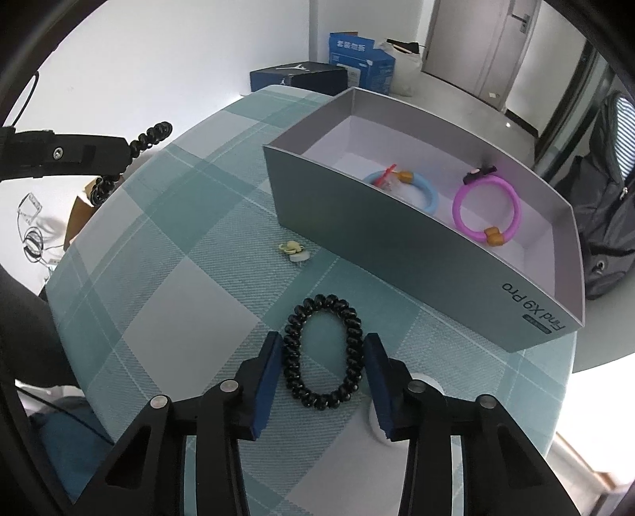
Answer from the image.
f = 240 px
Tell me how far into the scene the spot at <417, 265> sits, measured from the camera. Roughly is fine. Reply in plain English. From where the picture was taken, the spot at <417, 265> is about 4 in away.
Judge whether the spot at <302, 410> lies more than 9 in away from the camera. No
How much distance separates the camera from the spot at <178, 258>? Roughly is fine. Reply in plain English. Looking through the camera, the spot at <178, 258> is about 6 in away.
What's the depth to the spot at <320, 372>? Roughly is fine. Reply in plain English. Seen from the camera, the spot at <320, 372> lies at a depth of 5 in.
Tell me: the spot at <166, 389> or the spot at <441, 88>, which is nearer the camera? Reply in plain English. When the spot at <166, 389> and the spot at <441, 88> are compared by distance to the camera, the closer is the spot at <166, 389>.
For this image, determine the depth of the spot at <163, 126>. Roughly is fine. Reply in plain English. Seen from the camera, the spot at <163, 126> lies at a depth of 3 in.
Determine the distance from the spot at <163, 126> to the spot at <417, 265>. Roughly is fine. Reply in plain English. The vector from the spot at <163, 126> to the spot at <417, 265> has a length of 6 in.
